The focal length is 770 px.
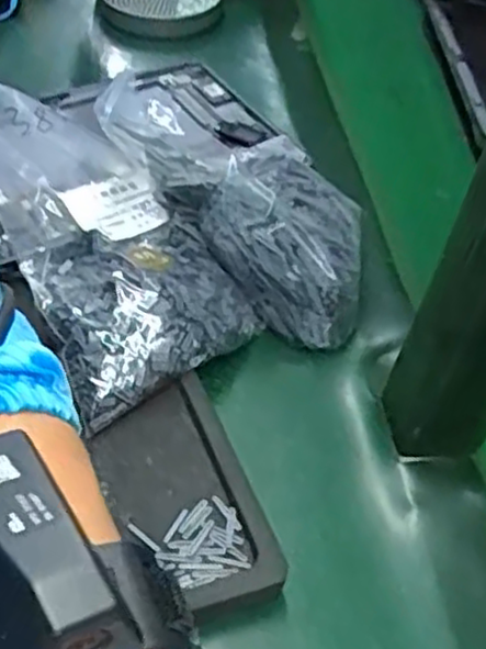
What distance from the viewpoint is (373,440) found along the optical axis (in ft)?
1.366

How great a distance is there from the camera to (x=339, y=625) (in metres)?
0.342

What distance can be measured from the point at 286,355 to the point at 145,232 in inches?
4.30

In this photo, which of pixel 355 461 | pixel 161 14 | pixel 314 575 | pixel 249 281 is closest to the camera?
pixel 314 575

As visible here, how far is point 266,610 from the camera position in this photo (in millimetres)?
340

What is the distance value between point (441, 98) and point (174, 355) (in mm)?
424

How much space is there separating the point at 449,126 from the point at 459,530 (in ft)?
1.330

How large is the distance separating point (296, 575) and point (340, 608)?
24 mm

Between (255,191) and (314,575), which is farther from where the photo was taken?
(255,191)

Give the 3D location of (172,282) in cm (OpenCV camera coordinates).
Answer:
(-3.7, -2.2, 41.2)

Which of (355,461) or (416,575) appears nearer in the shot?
(416,575)

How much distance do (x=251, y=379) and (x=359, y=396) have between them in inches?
2.40

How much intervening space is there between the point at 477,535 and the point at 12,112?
13.21 inches

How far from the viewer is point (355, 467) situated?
403mm

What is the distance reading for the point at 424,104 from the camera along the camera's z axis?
720 millimetres

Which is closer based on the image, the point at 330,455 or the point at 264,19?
the point at 330,455

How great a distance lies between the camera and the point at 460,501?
384 millimetres

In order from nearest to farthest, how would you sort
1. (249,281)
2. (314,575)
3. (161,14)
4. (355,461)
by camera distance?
(314,575)
(355,461)
(249,281)
(161,14)

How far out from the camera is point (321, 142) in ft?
2.123

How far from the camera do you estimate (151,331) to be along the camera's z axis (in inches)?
15.67

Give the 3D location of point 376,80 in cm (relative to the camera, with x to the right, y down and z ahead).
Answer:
(12.6, -23.0, 77.5)

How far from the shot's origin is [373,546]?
370 mm

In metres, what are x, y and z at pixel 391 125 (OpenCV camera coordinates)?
(0.133, -0.178, 0.735)
